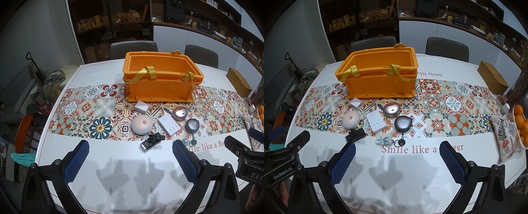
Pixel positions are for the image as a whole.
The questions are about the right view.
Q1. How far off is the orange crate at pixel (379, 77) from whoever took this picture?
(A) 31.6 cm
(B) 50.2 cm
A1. (A) 31.6 cm

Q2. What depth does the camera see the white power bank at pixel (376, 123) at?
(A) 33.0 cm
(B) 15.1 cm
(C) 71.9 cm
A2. (A) 33.0 cm

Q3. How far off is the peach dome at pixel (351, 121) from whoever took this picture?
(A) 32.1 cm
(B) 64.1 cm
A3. (A) 32.1 cm

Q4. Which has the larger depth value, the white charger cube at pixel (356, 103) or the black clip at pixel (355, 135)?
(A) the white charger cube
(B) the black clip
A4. (A) the white charger cube

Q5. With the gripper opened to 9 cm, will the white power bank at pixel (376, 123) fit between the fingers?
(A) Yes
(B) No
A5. (A) Yes

